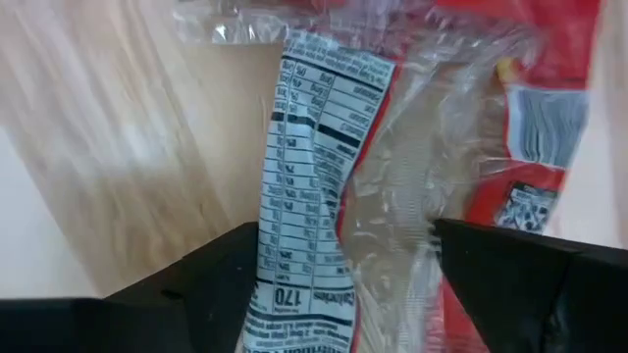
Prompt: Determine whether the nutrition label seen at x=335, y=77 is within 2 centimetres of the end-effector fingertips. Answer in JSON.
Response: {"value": false}

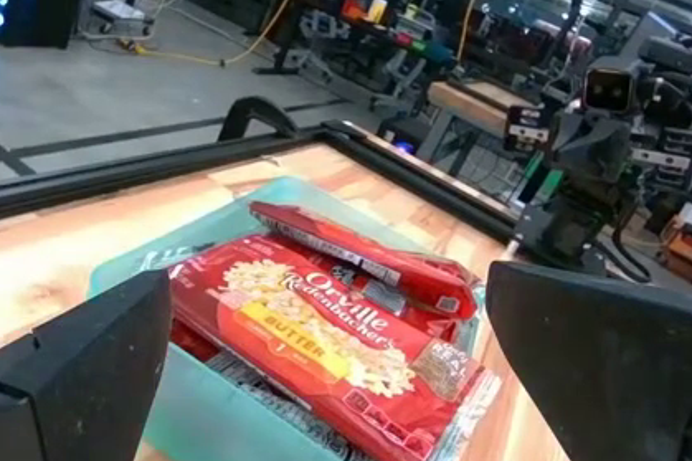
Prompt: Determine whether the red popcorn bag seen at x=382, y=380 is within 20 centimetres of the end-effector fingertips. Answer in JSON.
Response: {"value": true}

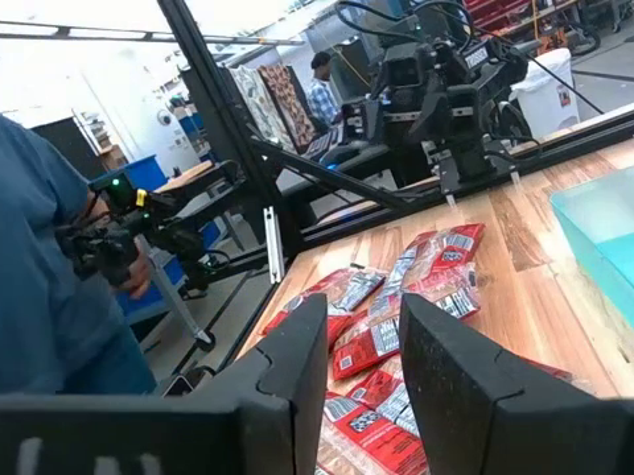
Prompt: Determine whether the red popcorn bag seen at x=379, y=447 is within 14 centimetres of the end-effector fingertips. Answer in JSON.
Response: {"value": false}

